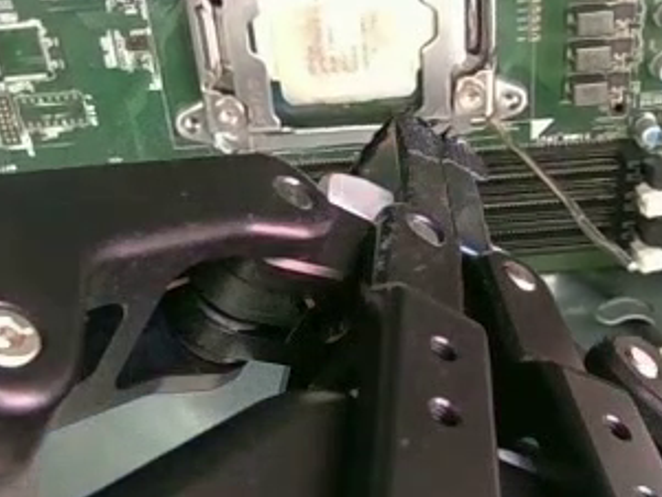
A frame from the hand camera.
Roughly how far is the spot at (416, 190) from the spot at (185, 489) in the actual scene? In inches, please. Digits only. 2.9
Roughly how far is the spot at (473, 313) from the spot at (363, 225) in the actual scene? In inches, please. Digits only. 0.8
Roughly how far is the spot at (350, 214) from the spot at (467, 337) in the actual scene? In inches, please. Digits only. 1.3
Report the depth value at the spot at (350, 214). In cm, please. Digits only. 12.3
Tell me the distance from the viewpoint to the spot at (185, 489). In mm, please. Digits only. 71
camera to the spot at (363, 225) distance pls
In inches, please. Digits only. 4.8
